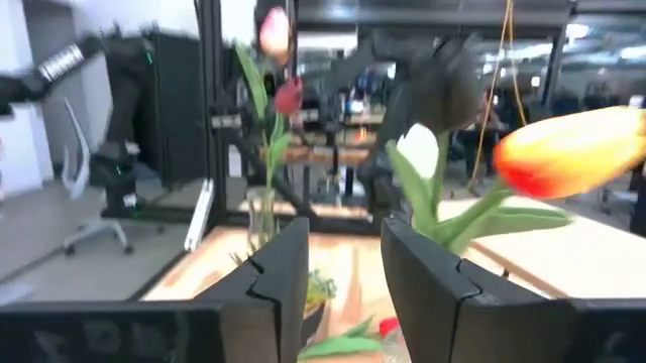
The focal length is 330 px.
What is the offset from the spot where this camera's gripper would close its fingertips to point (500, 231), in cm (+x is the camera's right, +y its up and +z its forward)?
(8.3, -0.9, 6.2)

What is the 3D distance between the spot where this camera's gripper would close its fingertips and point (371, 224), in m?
0.616

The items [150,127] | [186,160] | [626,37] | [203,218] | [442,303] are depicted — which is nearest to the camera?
[442,303]

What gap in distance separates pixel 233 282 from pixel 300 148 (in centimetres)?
168.5

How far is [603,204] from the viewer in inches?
133.72

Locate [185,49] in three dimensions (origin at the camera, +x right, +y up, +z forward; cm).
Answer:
(-147.1, 138.7, 353.1)

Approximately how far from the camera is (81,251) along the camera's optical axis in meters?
2.237

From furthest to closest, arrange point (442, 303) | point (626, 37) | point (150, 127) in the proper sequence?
point (626, 37)
point (150, 127)
point (442, 303)

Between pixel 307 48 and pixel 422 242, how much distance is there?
16.542 feet

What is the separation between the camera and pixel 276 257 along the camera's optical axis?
0.249 feet

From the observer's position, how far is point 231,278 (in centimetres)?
6.6

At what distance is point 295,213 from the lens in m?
0.751

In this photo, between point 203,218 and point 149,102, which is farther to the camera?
point 149,102

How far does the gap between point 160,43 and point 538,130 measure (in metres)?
3.802

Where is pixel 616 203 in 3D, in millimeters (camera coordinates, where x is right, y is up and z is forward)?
(2992, -256, 3291)

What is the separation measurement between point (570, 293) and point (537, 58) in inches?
206.71

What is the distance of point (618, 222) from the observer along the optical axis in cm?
297.9

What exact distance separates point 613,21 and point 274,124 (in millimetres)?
5670

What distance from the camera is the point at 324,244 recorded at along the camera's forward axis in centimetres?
66.5

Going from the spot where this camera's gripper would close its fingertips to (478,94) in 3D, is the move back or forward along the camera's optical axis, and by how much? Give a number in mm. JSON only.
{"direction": "forward", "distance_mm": 44}

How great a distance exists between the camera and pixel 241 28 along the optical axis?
4125 millimetres

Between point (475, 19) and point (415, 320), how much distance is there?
17.214ft

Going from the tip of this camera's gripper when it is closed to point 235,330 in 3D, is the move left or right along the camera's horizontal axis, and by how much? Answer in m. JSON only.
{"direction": "left", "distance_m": 0.021}

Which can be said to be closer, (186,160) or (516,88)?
(186,160)

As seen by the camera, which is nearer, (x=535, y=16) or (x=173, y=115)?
(x=173, y=115)

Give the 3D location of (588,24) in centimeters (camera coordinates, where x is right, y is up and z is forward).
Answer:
(349.5, 200.1, 423.7)

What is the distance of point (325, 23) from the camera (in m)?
4.631
